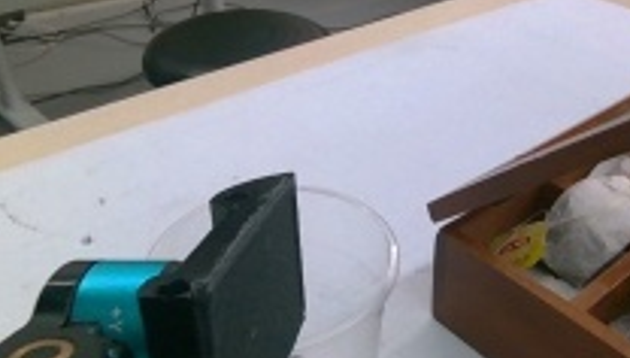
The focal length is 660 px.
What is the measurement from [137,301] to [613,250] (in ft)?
0.719

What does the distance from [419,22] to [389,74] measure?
0.439ft

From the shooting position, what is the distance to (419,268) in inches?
12.53

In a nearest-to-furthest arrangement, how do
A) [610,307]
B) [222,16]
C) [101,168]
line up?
[610,307]
[101,168]
[222,16]

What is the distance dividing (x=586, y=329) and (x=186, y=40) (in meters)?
1.013

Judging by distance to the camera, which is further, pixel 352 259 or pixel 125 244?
pixel 125 244

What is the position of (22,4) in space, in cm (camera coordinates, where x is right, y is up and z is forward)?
(-68.5, 41.6, 175.0)

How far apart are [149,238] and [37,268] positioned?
0.051 meters

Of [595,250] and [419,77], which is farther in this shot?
[419,77]

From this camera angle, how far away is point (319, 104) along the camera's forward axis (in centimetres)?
46.2

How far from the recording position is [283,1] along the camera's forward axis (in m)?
2.544

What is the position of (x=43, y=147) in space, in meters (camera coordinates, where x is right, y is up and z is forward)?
(-0.160, 0.018, 0.434)

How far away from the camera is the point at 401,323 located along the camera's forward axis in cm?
28.9

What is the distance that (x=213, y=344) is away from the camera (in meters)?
0.077

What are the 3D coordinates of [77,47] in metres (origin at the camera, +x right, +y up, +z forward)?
(-0.718, 0.406, 2.228)

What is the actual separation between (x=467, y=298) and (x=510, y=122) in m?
0.202

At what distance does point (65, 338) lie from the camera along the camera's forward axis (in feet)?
0.247

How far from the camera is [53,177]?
0.405 m

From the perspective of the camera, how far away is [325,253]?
0.218 metres

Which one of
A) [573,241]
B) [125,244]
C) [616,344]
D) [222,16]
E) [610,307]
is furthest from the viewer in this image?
[222,16]

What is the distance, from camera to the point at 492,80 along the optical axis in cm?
48.0

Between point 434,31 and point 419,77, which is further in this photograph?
point 434,31
